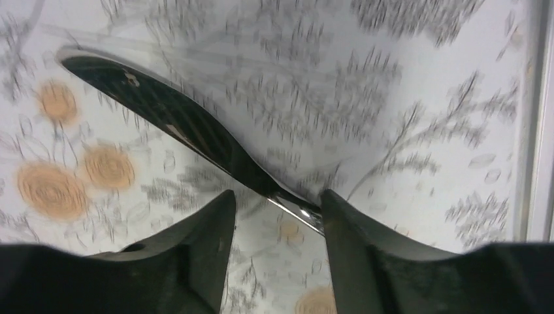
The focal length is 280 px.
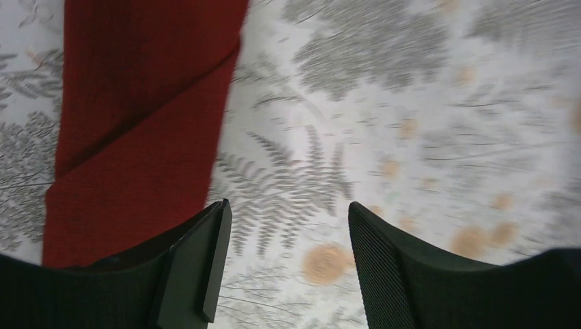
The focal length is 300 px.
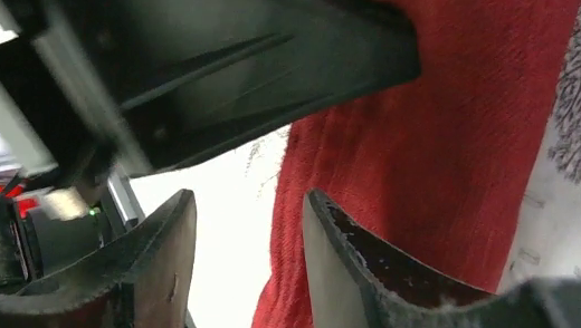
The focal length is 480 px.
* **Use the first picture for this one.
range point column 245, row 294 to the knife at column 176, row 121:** 122 mm
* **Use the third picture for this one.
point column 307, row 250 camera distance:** 138 mm
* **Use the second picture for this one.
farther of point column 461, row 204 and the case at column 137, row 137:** point column 461, row 204
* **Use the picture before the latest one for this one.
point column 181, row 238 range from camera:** 93 mm
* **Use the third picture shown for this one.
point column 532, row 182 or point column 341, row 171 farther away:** point column 341, row 171
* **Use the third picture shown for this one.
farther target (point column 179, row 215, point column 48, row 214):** point column 48, row 214
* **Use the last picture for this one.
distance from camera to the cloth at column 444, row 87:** 116 mm
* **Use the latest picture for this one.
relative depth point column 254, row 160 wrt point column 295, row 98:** 94 mm
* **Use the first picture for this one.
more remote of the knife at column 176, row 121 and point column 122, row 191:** point column 122, row 191
